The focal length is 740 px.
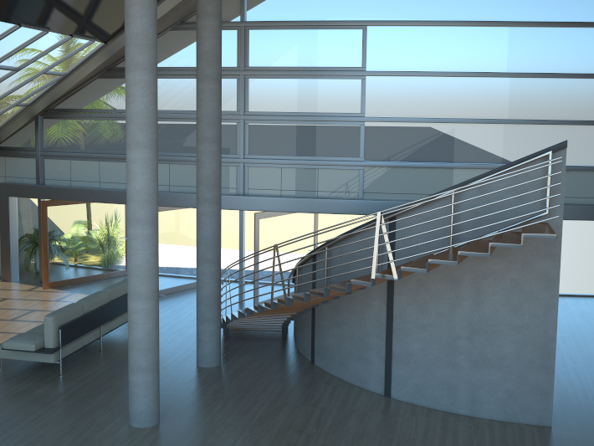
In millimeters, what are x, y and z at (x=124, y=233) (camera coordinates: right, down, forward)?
(-4154, 257, 17946)

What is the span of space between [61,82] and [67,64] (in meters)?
0.79

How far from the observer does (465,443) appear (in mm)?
8969

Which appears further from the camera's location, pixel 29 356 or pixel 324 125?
pixel 324 125

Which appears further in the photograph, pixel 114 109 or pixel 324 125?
pixel 114 109

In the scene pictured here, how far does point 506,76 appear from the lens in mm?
14158

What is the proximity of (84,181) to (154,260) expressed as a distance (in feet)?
26.1

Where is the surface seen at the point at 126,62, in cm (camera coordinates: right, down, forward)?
(-202, -191, 879)

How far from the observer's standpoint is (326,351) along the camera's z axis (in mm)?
11395

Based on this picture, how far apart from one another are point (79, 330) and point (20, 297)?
16.1 feet

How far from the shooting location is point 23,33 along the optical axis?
11.9m

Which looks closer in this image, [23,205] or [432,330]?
[432,330]

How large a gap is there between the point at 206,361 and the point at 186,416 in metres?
1.89

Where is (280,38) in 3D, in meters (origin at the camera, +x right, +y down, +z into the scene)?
(-0.32, -3.67, 14.68)

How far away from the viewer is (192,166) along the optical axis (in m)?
15.5

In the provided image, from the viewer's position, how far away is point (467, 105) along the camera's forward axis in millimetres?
14333

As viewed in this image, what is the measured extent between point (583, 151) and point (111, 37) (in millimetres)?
9342

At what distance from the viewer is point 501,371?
9.56m

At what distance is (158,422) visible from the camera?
9500 mm

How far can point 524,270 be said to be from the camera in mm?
9303

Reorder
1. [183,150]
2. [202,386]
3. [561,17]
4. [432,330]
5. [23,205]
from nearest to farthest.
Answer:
1. [432,330]
2. [202,386]
3. [561,17]
4. [183,150]
5. [23,205]

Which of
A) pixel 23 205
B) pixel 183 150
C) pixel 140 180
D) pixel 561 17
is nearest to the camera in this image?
pixel 140 180

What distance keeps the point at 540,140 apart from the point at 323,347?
20.7 feet
